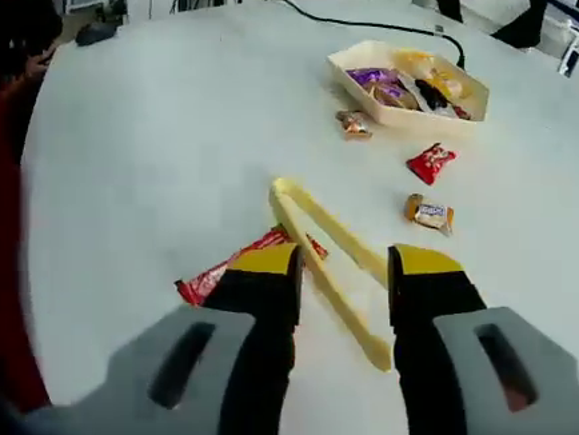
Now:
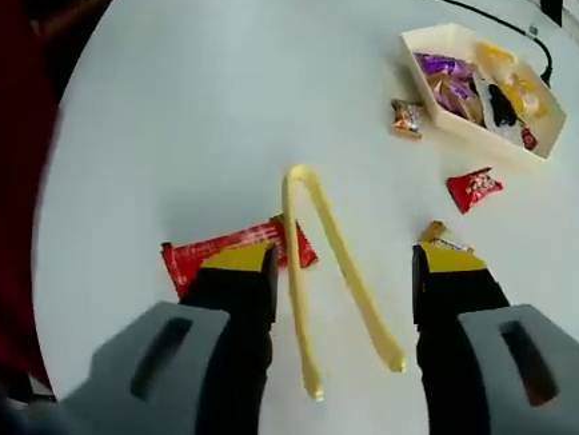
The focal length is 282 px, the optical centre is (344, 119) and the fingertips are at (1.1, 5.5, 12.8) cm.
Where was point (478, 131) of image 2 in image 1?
[419, 116]
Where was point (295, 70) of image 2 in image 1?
[241, 106]
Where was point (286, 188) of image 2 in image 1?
[276, 200]
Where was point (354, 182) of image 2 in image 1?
[329, 183]
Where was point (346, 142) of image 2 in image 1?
[308, 154]
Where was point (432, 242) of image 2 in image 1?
[417, 209]
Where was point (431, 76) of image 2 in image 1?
[363, 85]
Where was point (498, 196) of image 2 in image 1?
[454, 163]
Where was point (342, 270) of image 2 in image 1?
[350, 255]
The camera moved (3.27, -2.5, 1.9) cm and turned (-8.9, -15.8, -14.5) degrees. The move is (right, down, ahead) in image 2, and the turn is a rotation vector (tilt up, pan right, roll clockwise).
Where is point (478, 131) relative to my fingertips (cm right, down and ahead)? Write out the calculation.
Same point in image 1: (419, 116)
Lens distortion: too large to triangulate
Estimated depth ≈ 20.9 cm
Right of the camera ≈ 10.8 cm
Down from the camera ≈ 1.0 cm
Offset = (right, down, depth) - fingertips = (10.8, 1.0, 20.9) - (1.1, 5.5, 12.8) = (9.7, -4.5, 8.1) cm
If I closed now, would that point be between the fingertips? no
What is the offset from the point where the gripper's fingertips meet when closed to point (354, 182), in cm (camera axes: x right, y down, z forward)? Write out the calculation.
Same point in image 1: (329, 183)
Lens distortion: small
Without the rotation = (329, 183) rotated by (8.9, 15.8, 14.5) degrees = (396, 143)
Shift in x = 396 - 354 = 42 px
Pixels from centre = 396 - 344 = 52 px
Depth = (focal length * move right - pixels from centre * move ahead) / shift = (282 * 3.27 - 52 * 1.9) / 42 = (922.14 - 98.8) / 42 = 823.34 / 42 = 19.6 cm
Right of the camera = (x - centre x) * depth / focal length = (354 - 344) * 19.6 / 282 = 0.7 cm
Down from the camera = (y - centre y) * depth / focal length = (182 - 119) * 19.6 / 282 = 4.4 cm
Offset = (right, down, depth) - fingertips = (0.7, 4.4, 19.6) - (1.1, 5.5, 12.8) = (-0.4, -1.1, 6.8) cm
If I closed now, would that point be between the fingertips? no
